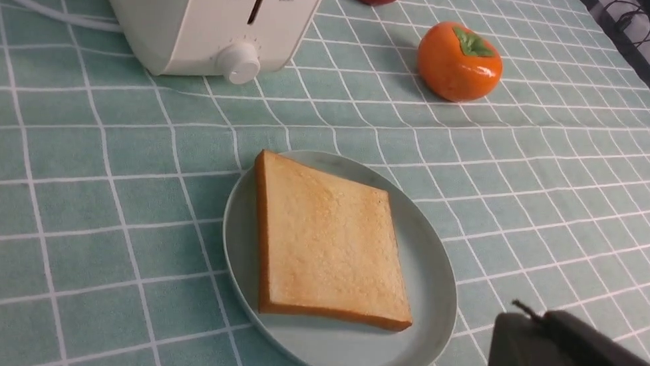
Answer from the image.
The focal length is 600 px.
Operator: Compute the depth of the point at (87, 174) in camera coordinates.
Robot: 0.374 m
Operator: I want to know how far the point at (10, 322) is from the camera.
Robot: 0.304 m
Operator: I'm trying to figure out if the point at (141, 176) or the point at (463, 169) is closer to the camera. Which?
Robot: The point at (141, 176)
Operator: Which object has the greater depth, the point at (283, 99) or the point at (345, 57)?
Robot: The point at (345, 57)
